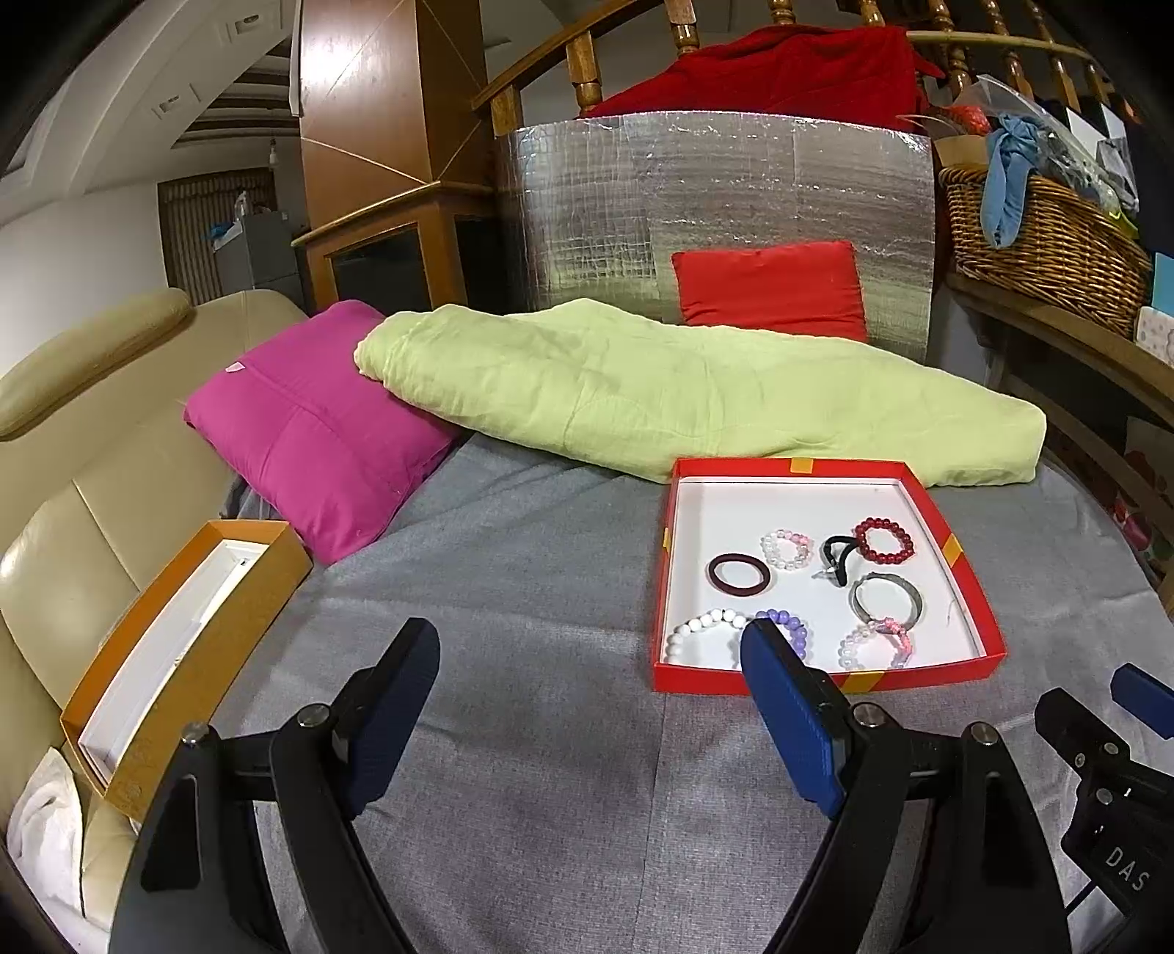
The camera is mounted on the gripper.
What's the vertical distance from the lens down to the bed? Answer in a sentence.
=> It's 26.2 cm up.
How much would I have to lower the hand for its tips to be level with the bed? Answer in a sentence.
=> The drop is 16.1 cm.
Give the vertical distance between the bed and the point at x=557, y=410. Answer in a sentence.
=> It's 8.4 cm up.
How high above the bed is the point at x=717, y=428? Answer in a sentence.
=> It's 5.2 cm up.
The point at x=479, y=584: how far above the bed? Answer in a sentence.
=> Its height is 0.0 cm.
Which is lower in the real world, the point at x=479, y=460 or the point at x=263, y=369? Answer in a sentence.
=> The point at x=479, y=460 is lower.
